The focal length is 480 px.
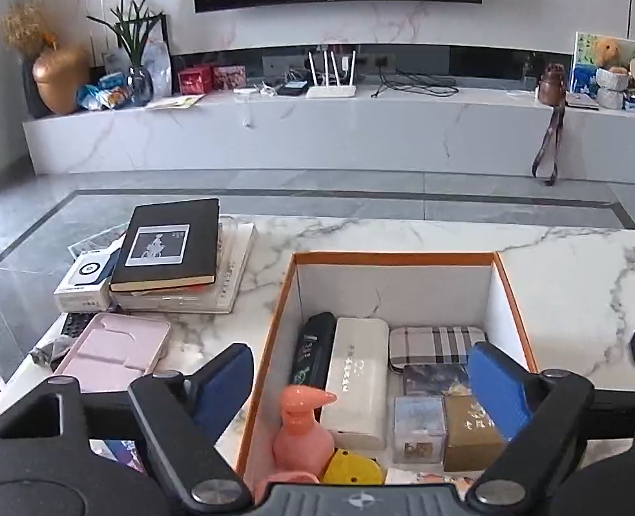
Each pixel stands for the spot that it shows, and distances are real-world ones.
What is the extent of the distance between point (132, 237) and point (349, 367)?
0.359 m

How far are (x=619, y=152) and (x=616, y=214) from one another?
12.12 inches

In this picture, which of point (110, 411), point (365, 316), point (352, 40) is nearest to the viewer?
point (110, 411)

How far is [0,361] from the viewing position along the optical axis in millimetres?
1158

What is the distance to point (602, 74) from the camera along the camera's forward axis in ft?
4.970

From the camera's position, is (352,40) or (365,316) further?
(352,40)

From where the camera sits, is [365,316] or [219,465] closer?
[219,465]

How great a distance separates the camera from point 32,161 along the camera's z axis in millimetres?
2127

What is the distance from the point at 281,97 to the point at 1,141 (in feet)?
5.101

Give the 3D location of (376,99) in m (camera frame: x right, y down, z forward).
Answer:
(0.207, -0.564, 1.654)

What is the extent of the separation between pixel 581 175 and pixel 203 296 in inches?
62.05

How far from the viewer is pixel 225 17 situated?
69.91 inches

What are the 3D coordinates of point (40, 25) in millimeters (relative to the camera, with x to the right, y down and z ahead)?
(-1342, -1067, 1820)

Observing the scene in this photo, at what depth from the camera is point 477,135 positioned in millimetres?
1639

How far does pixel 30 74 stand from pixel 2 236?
816 millimetres

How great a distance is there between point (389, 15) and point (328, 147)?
564mm

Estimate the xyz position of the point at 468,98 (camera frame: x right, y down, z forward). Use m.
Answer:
(0.537, -0.574, 1.615)

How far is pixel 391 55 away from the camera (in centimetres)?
176.1

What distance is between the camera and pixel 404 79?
1787 millimetres

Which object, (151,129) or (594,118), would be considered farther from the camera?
(151,129)

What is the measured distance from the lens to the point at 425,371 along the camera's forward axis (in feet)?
1.446

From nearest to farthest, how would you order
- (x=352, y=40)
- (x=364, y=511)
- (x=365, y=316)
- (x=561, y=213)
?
(x=364, y=511), (x=365, y=316), (x=561, y=213), (x=352, y=40)

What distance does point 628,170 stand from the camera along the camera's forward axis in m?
1.542
